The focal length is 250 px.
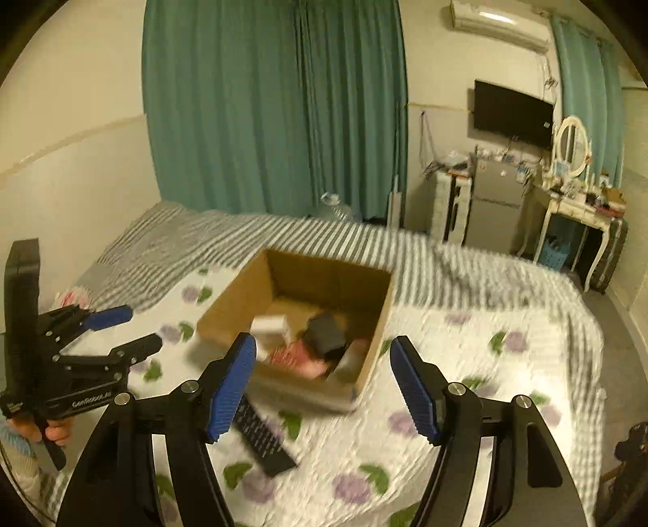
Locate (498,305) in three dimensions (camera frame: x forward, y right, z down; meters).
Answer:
(0.354, 0.306, 0.057)

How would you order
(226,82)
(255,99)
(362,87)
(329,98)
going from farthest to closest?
(329,98)
(362,87)
(255,99)
(226,82)

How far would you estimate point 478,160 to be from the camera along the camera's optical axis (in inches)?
52.01

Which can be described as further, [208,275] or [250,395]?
[208,275]

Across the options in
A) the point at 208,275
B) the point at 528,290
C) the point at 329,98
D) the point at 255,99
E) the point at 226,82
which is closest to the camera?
the point at 528,290

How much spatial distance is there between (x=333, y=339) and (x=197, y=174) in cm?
125.0

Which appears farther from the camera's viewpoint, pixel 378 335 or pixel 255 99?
pixel 255 99

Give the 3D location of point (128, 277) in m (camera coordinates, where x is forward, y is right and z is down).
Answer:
(0.452, -0.452, 0.012)

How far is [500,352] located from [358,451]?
261 mm

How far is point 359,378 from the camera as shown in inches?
9.25

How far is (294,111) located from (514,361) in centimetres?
222.2

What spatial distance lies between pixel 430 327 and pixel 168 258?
58.8 cm

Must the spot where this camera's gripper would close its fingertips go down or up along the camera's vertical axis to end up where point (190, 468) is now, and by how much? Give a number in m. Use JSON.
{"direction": "down", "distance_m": 0.016}

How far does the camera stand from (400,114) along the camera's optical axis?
1.712m

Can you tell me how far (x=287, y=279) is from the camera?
0.433 m

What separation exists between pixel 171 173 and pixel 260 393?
3.782ft

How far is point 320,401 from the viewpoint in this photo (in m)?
0.271

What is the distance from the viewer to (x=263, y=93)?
1.407m

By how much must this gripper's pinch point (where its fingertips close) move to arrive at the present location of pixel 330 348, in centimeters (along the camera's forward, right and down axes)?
(20.5, 1.0, 6.9)

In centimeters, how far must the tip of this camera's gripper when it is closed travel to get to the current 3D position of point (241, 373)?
4.8

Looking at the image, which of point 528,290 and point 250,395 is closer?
point 250,395

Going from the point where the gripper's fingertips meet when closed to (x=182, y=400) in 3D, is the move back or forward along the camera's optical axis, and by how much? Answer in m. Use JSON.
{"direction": "back", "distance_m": 0.060}

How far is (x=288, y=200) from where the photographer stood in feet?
6.649

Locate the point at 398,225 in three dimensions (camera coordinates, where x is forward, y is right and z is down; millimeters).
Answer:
(2245, 711, -438)

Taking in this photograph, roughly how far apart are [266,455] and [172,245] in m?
0.590

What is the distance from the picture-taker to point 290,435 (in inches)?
10.68

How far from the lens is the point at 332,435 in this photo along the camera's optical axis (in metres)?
0.267
